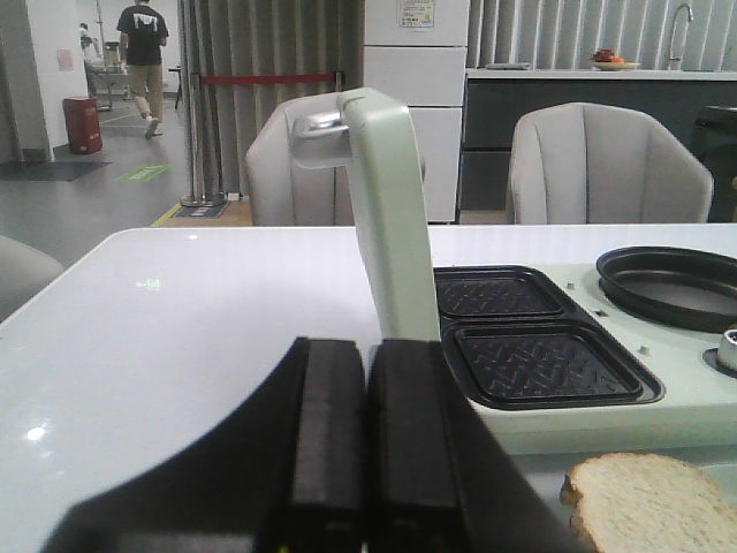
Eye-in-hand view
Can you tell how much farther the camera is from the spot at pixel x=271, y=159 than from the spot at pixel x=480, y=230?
The spot at pixel x=271, y=159 sits 0.622 m further back.

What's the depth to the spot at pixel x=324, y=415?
Maybe 0.090 m.

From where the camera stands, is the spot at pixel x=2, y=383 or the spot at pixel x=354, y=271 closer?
Closer: the spot at pixel x=2, y=383

